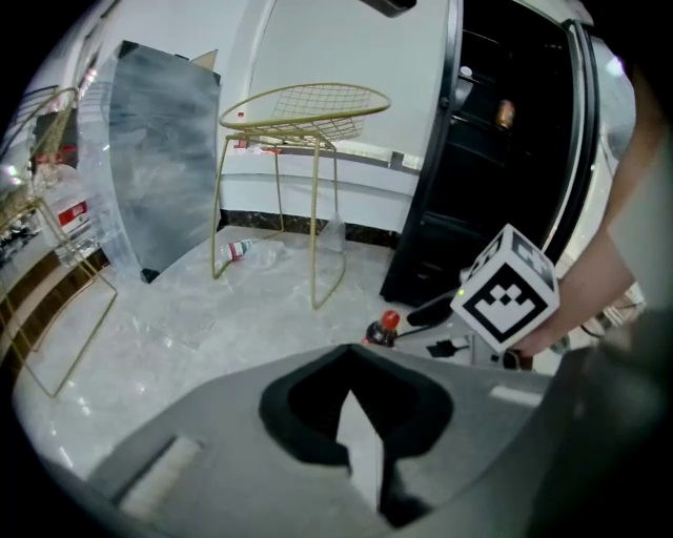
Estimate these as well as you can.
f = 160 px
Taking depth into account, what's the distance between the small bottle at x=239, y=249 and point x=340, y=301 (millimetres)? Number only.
438
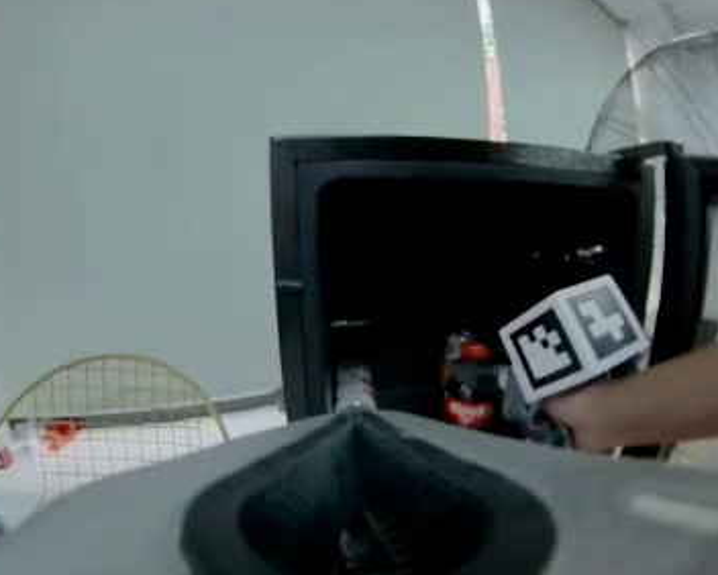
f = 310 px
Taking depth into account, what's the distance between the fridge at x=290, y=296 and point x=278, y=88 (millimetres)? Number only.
803
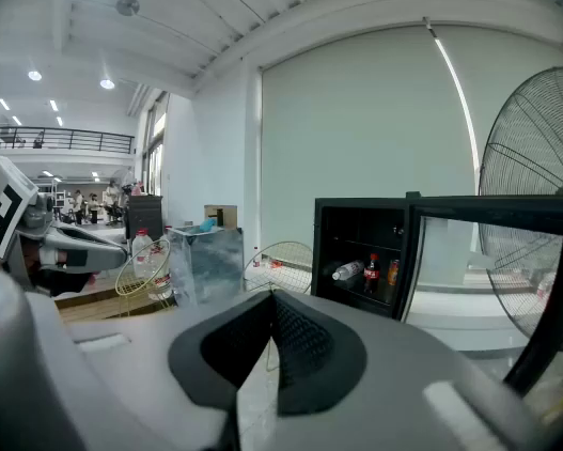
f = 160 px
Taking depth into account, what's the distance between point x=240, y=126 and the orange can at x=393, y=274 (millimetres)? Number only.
1733
